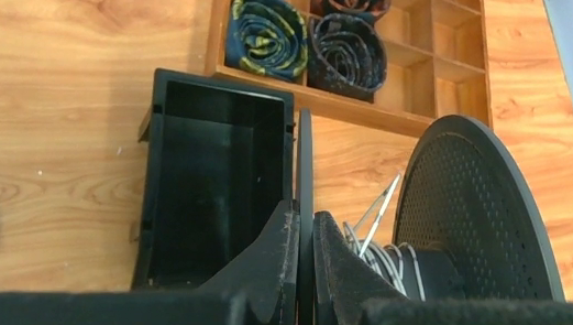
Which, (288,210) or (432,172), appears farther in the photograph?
(432,172)

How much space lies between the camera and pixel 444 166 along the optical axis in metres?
0.198

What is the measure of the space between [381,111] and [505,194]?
354 mm

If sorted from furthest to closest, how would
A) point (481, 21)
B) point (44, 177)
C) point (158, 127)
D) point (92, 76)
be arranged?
1. point (481, 21)
2. point (92, 76)
3. point (44, 177)
4. point (158, 127)

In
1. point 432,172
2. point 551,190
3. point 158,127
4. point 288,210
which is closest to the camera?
point 288,210

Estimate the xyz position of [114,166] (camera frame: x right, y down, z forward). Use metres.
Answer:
(-0.150, 0.004, 0.423)

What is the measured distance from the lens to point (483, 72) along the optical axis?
0.583 meters

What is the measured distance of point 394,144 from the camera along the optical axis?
0.558 m

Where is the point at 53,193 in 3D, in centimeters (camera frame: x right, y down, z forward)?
(-19.1, 2.5, 39.9)

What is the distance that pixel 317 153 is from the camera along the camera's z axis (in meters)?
0.512

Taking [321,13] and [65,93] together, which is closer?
[65,93]

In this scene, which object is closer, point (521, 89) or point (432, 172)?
point (432, 172)

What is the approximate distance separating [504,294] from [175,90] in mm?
312

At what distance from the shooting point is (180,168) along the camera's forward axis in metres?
0.444

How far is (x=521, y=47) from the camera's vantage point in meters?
0.706

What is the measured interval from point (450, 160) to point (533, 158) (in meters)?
0.545

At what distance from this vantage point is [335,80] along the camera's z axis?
453mm

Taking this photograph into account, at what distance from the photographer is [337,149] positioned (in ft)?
1.715

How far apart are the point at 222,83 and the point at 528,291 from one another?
30.6cm

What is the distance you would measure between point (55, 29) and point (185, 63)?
11.7 centimetres

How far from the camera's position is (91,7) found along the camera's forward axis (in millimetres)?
448

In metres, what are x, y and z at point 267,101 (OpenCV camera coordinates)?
(-0.016, -0.053, 0.418)

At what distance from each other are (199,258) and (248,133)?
130mm
